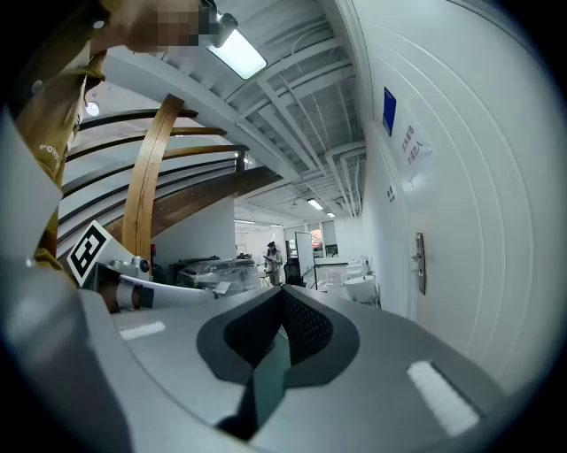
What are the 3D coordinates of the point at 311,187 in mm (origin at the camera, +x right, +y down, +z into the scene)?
(637, -842, 2951)

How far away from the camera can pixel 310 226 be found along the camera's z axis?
5.660m

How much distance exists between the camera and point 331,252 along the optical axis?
215.56 inches

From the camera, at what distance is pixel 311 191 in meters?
3.661

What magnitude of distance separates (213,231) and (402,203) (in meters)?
2.720

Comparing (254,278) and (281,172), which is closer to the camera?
(254,278)

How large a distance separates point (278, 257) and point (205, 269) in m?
2.913

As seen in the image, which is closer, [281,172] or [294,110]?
[294,110]

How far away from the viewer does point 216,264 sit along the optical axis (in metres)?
1.249

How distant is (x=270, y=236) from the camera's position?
5.658 meters

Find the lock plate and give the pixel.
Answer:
[421, 264]

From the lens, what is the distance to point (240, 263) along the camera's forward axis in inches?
51.84

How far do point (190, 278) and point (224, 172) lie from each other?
2.509 m

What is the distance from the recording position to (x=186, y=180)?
6.851 ft

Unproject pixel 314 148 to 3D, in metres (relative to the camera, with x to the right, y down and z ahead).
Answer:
(0.499, -1.200, 1.924)

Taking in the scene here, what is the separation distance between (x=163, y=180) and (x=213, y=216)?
3.657 feet

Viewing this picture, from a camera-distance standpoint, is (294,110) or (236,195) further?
(236,195)

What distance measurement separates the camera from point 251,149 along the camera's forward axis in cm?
150.9
